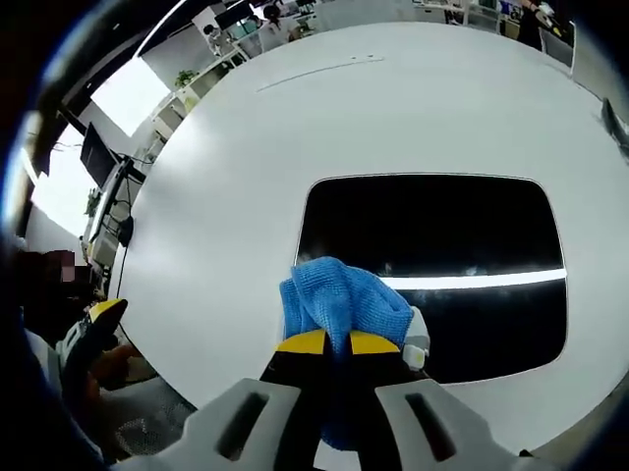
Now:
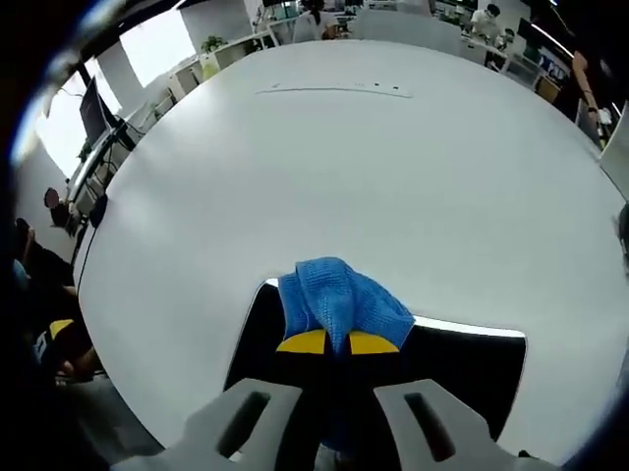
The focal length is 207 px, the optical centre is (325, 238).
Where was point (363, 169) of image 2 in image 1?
[364, 109]
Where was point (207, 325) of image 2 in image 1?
[265, 256]
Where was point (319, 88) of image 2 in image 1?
[306, 74]
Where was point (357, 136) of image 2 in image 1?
[351, 93]
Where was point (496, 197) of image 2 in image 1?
[475, 104]
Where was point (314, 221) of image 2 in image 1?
[340, 148]
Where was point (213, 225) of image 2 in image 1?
[252, 181]
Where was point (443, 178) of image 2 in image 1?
[427, 100]
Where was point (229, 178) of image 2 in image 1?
[255, 149]
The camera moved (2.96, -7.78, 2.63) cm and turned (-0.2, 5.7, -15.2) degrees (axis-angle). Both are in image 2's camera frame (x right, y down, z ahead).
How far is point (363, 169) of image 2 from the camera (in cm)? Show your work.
In image 1: (364, 109)
Lens distortion: too large to triangulate
Estimated depth ≈ 20.1 cm
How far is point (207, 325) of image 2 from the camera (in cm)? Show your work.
In image 1: (265, 256)
Lens distortion: too large to triangulate
Estimated depth ≈ 14.9 cm
